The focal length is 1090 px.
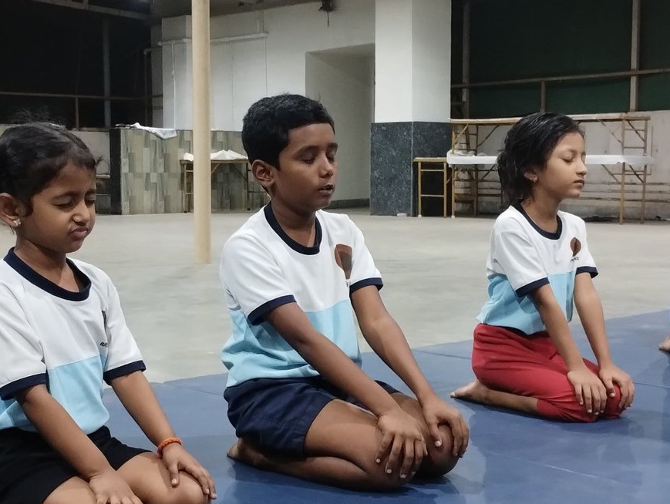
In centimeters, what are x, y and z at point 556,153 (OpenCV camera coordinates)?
(60, -27, 302)

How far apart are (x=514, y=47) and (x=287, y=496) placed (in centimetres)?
1544

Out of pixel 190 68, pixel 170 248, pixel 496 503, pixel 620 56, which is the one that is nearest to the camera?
pixel 496 503

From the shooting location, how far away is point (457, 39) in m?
17.9

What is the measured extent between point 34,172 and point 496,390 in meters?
1.71

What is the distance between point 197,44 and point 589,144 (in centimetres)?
944

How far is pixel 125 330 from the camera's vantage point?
207 cm

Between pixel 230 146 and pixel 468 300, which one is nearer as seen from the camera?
pixel 468 300

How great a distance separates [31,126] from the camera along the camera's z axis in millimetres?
1943

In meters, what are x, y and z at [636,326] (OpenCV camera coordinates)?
(1.28, 0.32, 4.72)

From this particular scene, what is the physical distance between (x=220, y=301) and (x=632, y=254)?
4.52 metres

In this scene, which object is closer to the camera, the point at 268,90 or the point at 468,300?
the point at 468,300

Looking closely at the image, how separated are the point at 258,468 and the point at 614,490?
794mm

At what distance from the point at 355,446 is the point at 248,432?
0.28m

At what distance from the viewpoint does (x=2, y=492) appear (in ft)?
6.33

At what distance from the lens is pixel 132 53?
1924cm

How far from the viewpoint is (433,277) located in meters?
7.18

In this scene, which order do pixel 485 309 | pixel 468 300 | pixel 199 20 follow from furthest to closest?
pixel 199 20 > pixel 468 300 > pixel 485 309

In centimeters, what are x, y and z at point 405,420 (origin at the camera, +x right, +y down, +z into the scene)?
(14, 35, 224)

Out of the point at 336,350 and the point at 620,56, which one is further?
the point at 620,56

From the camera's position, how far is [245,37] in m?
18.6

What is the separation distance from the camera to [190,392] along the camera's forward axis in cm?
334

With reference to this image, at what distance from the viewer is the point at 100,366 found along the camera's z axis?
201 cm
